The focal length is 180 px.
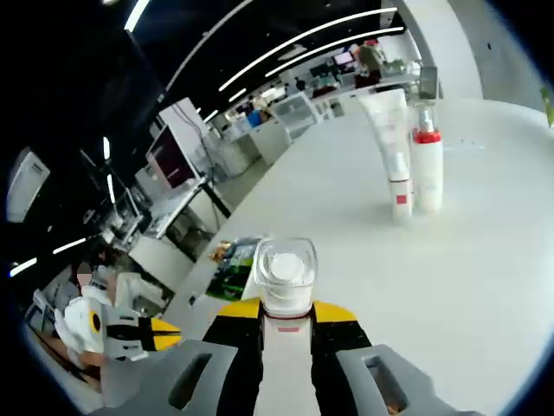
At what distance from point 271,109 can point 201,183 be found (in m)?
1.506

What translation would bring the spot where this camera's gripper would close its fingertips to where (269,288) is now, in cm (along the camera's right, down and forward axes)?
(-2.0, -2.3, -4.9)

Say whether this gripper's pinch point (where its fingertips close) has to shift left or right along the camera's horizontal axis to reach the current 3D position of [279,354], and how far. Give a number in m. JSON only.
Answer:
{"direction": "left", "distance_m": 0.023}

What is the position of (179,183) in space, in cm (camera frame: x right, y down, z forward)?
(-42.7, -13.2, 62.1)

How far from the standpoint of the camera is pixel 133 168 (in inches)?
129.16

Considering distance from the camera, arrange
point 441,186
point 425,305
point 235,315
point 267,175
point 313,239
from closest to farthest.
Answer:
1. point 235,315
2. point 425,305
3. point 441,186
4. point 313,239
5. point 267,175

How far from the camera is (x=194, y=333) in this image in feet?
0.867

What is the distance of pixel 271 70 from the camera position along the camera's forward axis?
12.723 ft

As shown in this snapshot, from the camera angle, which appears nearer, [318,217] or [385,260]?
[385,260]

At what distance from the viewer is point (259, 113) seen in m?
2.578

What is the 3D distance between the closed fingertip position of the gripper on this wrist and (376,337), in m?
0.118

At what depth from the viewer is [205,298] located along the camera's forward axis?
1.069ft

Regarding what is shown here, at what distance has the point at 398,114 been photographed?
6.73 inches

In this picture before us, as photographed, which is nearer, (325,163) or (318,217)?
(318,217)

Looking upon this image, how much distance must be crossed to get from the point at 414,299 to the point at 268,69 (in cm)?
562.2

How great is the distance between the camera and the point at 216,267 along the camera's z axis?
391mm

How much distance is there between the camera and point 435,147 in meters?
0.160

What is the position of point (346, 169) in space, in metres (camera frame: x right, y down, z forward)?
(0.148, -0.121, 0.439)

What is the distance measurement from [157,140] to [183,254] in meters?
1.317

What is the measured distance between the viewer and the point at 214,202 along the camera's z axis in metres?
0.782

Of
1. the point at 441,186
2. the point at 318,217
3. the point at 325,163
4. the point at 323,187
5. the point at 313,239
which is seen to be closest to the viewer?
the point at 441,186

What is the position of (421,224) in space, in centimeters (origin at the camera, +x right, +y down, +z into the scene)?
(20.0, 1.1, 22.5)

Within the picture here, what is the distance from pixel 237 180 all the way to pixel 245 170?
33.4cm

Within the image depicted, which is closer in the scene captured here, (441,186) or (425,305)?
(425,305)

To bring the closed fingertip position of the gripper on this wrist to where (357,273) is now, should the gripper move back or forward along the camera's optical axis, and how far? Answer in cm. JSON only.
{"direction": "forward", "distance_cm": 10.0}

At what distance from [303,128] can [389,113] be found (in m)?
1.798

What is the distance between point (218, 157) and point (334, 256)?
12.458 ft
